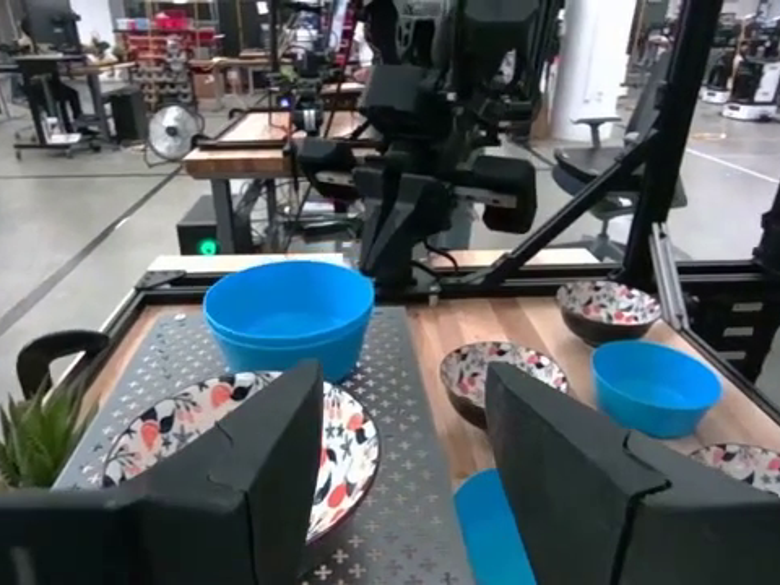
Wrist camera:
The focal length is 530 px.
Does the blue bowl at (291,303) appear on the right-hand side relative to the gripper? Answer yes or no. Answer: no
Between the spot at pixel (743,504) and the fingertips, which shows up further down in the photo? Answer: the spot at pixel (743,504)
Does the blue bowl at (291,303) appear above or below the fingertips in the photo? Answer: above
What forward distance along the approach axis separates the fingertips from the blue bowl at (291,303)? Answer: roughly 306 millimetres
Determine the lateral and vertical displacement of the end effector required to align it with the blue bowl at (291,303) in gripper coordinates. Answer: 72 millimetres left / 96 millimetres down
